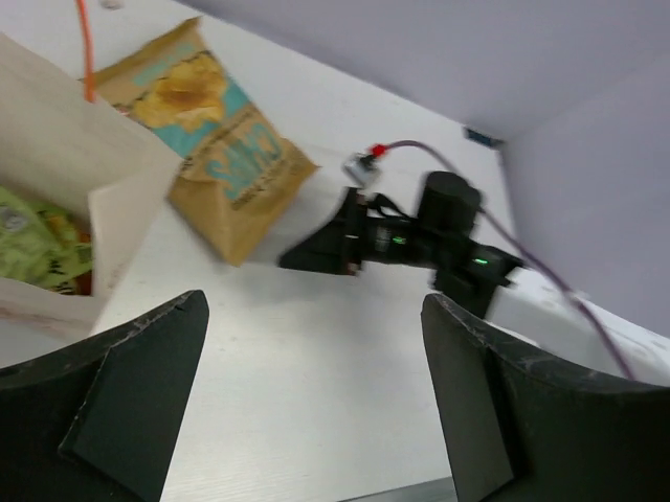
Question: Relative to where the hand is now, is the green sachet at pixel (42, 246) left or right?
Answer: left

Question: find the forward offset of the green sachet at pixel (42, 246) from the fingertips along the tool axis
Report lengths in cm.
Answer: 16 cm

